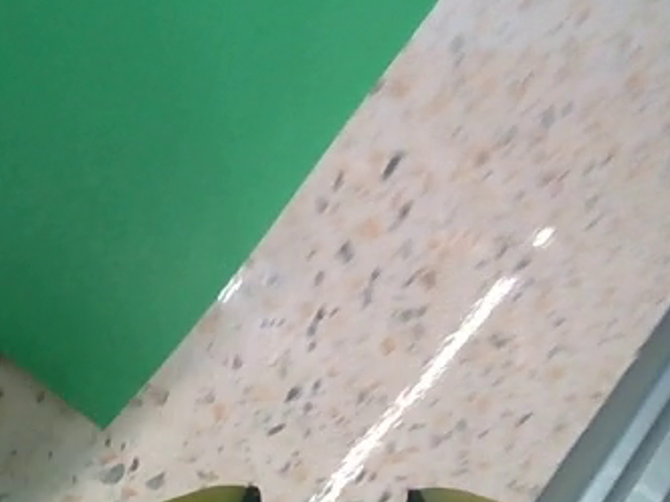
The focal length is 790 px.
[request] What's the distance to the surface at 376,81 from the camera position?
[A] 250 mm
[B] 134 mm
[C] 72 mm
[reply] B
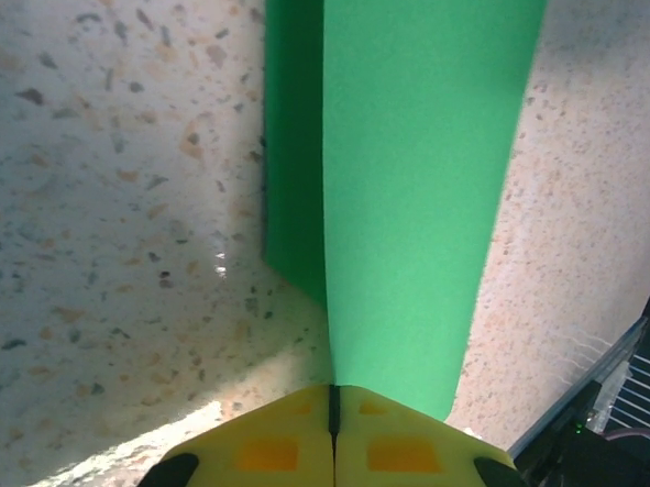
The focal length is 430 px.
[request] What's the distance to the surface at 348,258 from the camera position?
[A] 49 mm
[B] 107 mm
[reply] B
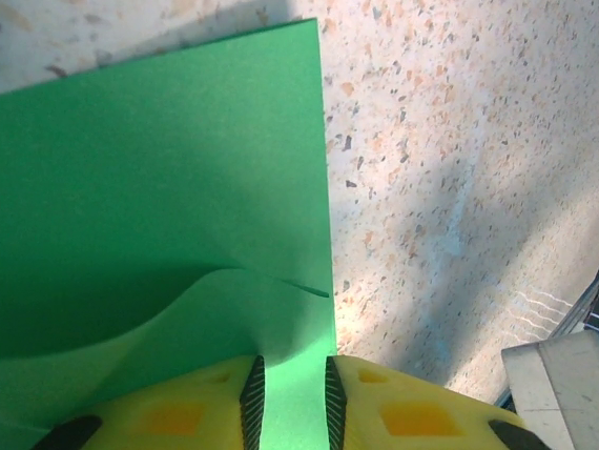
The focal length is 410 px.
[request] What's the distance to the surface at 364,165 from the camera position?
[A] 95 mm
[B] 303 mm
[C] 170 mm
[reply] A
